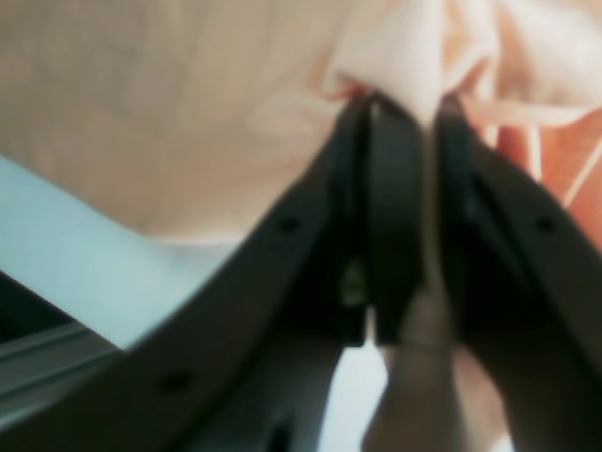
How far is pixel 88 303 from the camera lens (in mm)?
269

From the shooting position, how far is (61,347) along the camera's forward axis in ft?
1.153

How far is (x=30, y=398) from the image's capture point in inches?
12.42

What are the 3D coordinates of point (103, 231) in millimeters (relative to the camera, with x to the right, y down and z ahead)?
(-75, 1, 255)

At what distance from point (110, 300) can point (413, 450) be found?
18.3 centimetres

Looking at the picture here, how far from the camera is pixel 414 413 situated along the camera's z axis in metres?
0.100

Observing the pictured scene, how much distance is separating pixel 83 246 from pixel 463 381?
0.667ft

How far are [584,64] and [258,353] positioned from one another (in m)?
0.093

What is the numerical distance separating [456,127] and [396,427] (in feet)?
0.171

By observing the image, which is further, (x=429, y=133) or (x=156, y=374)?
(x=429, y=133)

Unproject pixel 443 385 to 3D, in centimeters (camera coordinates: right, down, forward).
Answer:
(2.4, 2.6, 9.8)

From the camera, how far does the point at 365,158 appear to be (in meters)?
0.102

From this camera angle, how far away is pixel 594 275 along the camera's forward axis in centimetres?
6.8

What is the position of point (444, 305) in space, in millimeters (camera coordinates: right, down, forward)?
(23, 13, 95)

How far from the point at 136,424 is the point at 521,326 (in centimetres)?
4.6

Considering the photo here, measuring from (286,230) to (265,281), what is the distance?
0.013 metres

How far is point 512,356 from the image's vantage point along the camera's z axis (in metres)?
0.081

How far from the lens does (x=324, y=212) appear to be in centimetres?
8.7

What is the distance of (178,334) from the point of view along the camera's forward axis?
7.0cm
